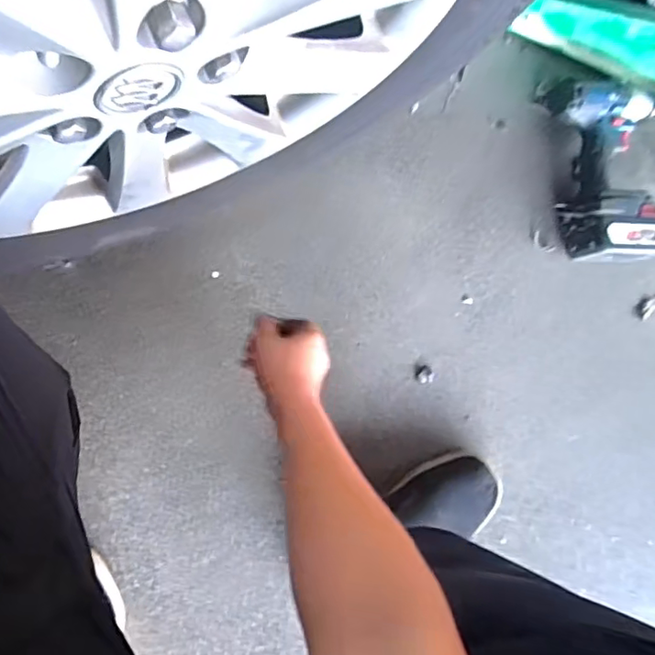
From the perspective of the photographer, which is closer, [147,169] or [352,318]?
[147,169]

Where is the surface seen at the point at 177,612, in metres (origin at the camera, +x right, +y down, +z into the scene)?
(-0.192, 0.359, 0.728)

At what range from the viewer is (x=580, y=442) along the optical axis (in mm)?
822

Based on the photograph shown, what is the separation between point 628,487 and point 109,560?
2.310 ft

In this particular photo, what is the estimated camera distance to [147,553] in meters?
0.720

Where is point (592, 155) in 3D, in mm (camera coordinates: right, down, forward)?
(370, -244, 803)

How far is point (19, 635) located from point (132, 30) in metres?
0.384

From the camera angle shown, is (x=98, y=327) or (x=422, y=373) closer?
(x=98, y=327)

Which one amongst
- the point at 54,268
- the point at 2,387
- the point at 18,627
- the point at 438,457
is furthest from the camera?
the point at 438,457

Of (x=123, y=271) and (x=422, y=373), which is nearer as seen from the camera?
(x=123, y=271)

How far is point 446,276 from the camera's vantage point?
0.803 meters

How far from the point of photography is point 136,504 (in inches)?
28.17

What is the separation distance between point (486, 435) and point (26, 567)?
1.960 ft

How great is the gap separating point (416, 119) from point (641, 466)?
1.905ft

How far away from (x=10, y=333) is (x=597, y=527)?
30.78 inches

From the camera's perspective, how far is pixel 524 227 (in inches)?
32.11

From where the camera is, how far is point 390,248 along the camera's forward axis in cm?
78.2

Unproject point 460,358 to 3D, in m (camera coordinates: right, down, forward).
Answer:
(0.183, 0.040, 0.804)

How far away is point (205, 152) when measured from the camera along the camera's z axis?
54.7 cm

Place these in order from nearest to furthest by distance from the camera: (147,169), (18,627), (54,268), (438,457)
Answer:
1. (18,627)
2. (147,169)
3. (54,268)
4. (438,457)

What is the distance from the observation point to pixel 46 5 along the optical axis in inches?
9.86

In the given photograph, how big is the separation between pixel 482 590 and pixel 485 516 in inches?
12.66

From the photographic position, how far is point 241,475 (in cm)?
74.4
